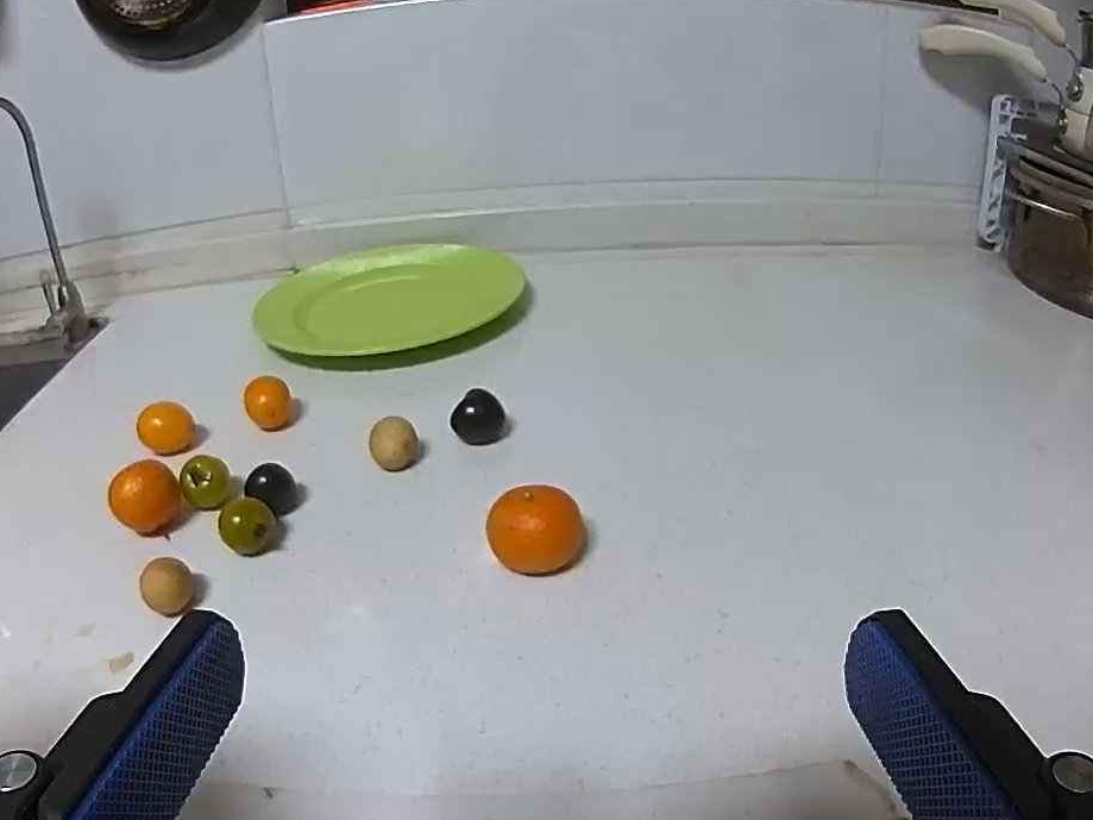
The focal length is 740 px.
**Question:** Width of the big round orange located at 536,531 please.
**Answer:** 4 centimeters

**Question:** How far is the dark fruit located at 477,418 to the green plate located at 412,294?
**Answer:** 23 centimeters

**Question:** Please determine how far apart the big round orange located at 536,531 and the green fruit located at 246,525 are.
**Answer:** 14 centimeters

